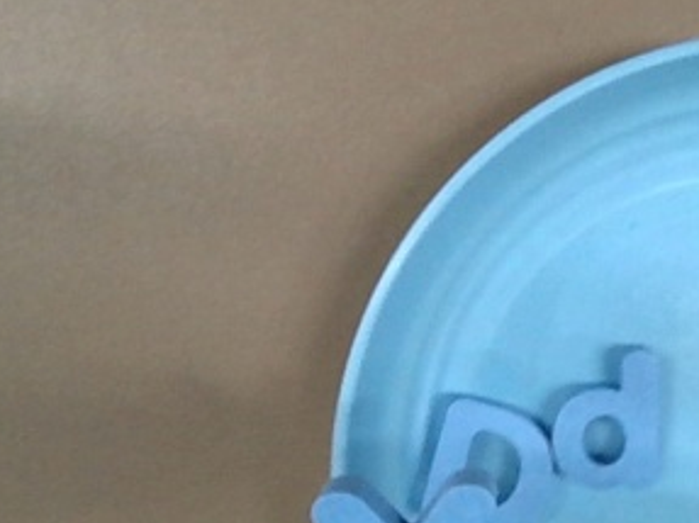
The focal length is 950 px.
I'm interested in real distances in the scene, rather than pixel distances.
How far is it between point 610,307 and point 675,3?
7.5 centimetres

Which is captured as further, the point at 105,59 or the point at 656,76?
the point at 105,59

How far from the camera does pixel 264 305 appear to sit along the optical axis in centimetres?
23.7

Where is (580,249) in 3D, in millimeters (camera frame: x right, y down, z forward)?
(55, -3, 220)

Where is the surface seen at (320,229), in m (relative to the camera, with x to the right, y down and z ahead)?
(-0.007, -0.008, 0.234)

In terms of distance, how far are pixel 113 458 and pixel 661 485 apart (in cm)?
13.6

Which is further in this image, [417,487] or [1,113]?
[1,113]

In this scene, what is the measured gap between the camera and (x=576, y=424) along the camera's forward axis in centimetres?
21.7

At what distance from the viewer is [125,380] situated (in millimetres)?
243

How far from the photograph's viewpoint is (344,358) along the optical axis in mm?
235

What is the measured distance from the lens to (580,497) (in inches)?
8.89

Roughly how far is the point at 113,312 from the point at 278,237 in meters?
0.045

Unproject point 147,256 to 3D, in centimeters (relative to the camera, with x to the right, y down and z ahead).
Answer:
(-4.9, -0.1, 24.0)

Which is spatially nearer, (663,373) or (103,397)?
(663,373)

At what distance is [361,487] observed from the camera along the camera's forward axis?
0.504 feet

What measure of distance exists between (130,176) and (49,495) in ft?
0.271

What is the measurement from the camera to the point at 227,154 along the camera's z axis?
236 mm

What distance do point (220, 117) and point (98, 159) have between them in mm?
32

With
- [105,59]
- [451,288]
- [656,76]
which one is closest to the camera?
[656,76]

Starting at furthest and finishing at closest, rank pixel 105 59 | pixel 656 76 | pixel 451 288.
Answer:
pixel 105 59 > pixel 451 288 > pixel 656 76

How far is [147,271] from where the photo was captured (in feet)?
0.788

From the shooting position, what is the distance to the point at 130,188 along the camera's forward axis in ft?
0.786

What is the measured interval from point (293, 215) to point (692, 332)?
0.101m
